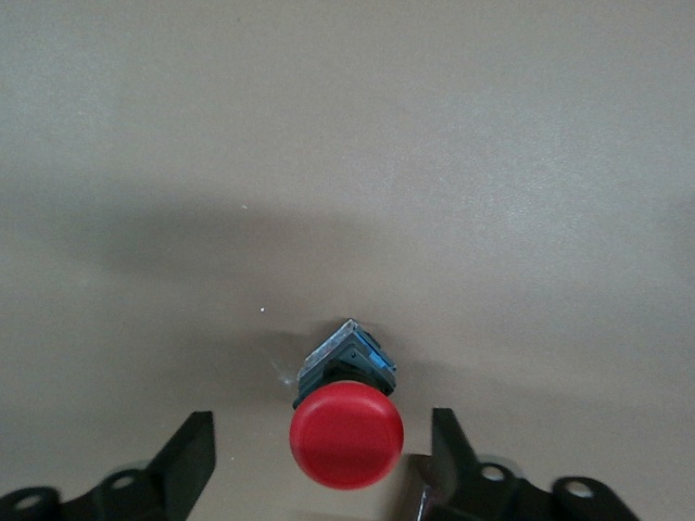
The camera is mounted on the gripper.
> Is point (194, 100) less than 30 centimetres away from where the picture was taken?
Yes.
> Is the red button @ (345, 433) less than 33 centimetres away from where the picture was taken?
Yes.
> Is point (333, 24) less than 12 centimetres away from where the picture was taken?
No.
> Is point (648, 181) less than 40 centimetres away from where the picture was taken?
Yes.
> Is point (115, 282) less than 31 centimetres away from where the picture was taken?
Yes.
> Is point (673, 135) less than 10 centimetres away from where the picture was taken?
No.
